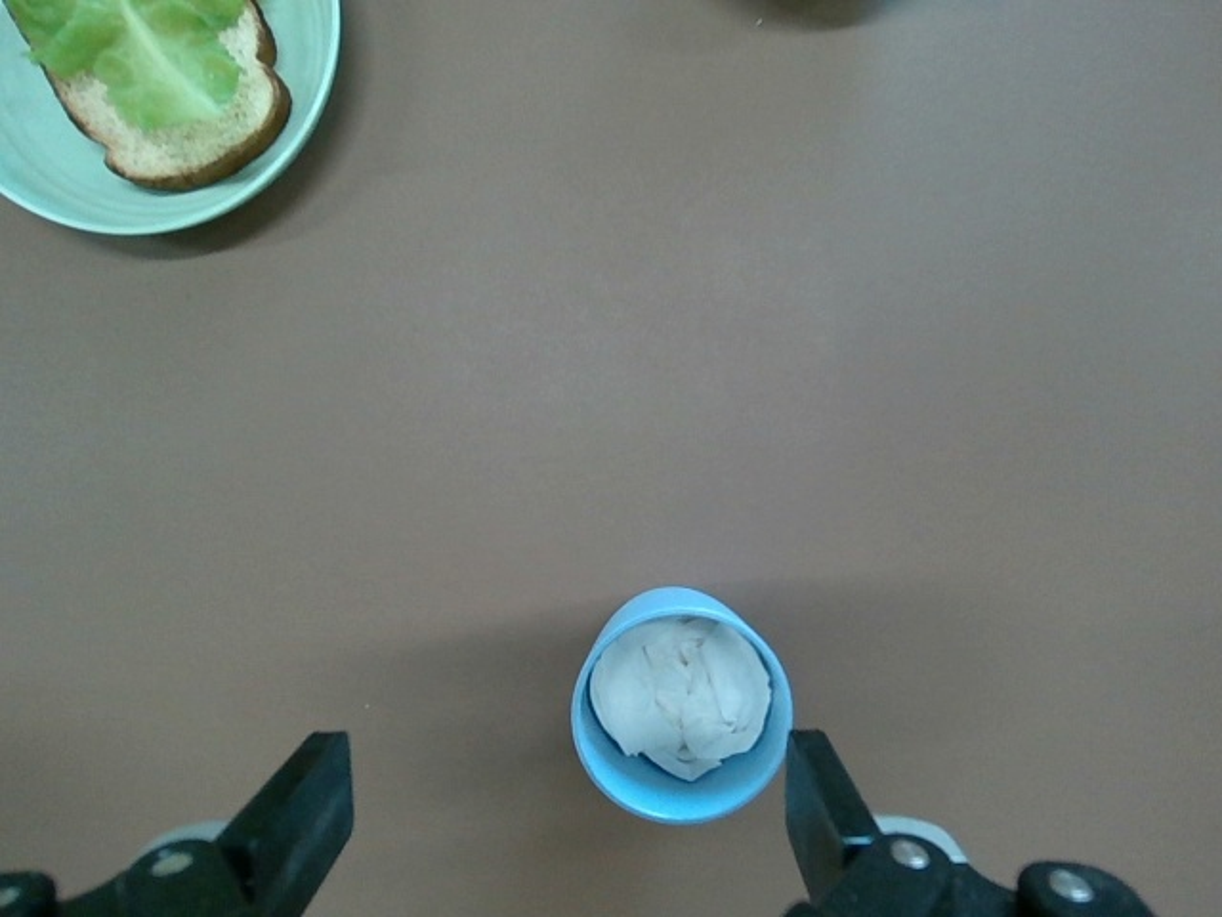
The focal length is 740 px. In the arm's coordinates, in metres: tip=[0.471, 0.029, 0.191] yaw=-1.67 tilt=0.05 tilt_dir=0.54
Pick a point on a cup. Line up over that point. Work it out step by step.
Cup: pixel (634, 782)
Where the gripper would land: (609, 575)
Gap right in the picture: about 0.012 m
Gap up in the picture: about -0.063 m
Picture right, in the arm's axes = (cos(yaw), sin(yaw)) = (cos(-1.67), sin(-1.67)) = (-0.099, -0.995)
Picture up, in the arm's axes = (-sin(yaw), cos(yaw)) = (0.995, -0.099)
Move = gap right * picture right + gap up * picture up = 0.012 * (-0.099, -0.995) + (-0.063) * (0.995, -0.099) = (-0.064, -0.006) m
Target = tip + move = (0.471, 0.029) + (-0.064, -0.006) = (0.407, 0.023) m
Distance to move = sqrt((-0.064)^2 + (-0.006)^2) = 0.064 m
Lined up before moving (within 0.02 m)? 0.064 >= 0.02, so no
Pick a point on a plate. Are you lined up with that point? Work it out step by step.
Plate: pixel (52, 172)
Where the gripper would land: (609, 575)
Gap right in the picture: about -0.267 m
Gap up in the picture: about 0.201 m
Picture right, in the arm's axes = (cos(yaw), sin(yaw)) = (cos(-1.67), sin(-1.67)) = (-0.099, -0.995)
Picture up, in the arm's axes = (-sin(yaw), cos(yaw)) = (0.995, -0.099)
Move = gap right * picture right + gap up * picture up = -0.267 * (-0.099, -0.995) + 0.201 * (0.995, -0.099) = (0.226, 0.246) m
Target = tip + move = (0.471, 0.029) + (0.226, 0.246) = (0.697, 0.275) m
Distance to move = sqrt(0.226^2 + 0.246^2) = 0.334 m
Lined up (within 0.02 m)? 0.334 >= 0.02, so no
